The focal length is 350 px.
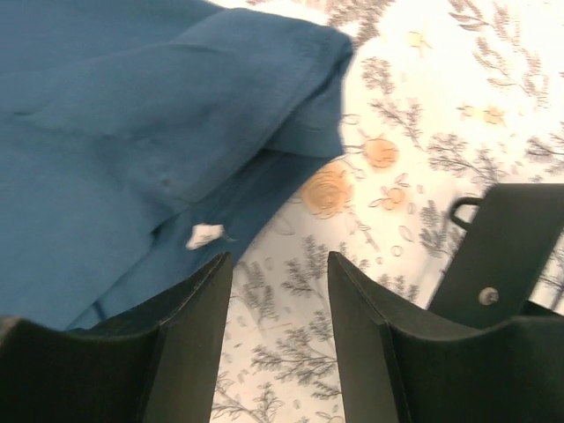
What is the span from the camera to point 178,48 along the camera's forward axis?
171 millimetres

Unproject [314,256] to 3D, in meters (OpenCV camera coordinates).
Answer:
(0.018, 0.023, 0.198)

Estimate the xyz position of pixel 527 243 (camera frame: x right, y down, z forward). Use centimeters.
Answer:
(10.5, 1.2, 14.6)

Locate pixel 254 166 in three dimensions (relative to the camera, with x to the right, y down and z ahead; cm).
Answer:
(-1.5, -2.6, 18.6)

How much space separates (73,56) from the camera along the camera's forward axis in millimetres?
176

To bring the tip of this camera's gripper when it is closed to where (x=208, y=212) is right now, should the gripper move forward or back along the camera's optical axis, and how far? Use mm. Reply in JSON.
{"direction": "forward", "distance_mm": 37}

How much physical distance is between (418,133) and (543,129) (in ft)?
0.251

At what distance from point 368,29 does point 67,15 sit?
158mm

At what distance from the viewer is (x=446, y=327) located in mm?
71

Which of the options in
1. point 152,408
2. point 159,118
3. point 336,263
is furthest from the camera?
point 159,118

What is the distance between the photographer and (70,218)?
18.3 cm

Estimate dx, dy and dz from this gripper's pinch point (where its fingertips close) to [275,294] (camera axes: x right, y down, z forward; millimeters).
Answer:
(-3, 26, 49)

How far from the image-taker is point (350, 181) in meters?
0.196

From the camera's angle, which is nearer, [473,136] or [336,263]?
[336,263]

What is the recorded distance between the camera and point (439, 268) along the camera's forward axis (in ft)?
0.669

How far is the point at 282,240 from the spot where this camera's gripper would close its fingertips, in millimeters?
47

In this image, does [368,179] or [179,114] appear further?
[368,179]

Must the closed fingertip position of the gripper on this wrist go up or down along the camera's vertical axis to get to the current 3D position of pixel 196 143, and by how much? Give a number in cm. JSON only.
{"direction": "up", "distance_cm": 5.6}

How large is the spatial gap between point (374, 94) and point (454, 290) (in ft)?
0.368

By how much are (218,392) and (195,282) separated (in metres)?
0.127

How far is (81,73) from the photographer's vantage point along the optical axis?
173 millimetres

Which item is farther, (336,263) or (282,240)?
(282,240)

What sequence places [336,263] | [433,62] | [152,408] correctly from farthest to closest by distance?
[433,62]
[336,263]
[152,408]

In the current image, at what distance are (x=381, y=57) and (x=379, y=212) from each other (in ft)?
0.283

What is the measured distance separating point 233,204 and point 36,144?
0.350 feet

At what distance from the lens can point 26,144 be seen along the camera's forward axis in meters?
0.177

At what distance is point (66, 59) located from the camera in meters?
0.176
